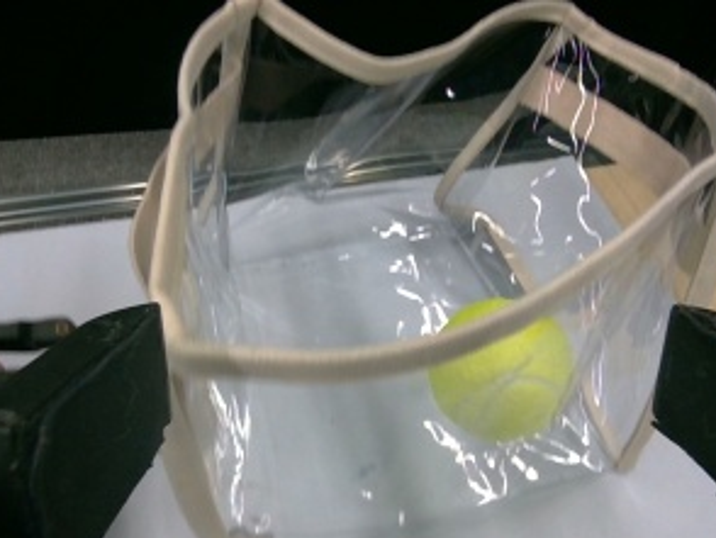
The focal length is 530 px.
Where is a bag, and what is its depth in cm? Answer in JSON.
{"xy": [434, 220], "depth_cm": 42.5}
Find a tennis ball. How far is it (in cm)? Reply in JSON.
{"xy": [498, 385], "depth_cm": 34.8}
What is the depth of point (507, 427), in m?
0.336
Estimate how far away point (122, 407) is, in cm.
7.3
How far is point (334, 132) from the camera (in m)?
0.278
